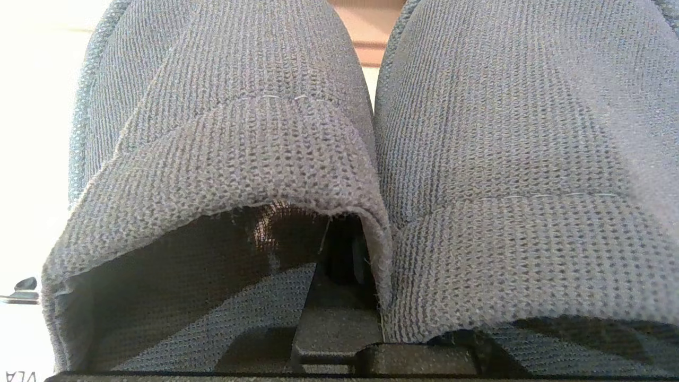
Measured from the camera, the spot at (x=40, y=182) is 25.2 inches away.
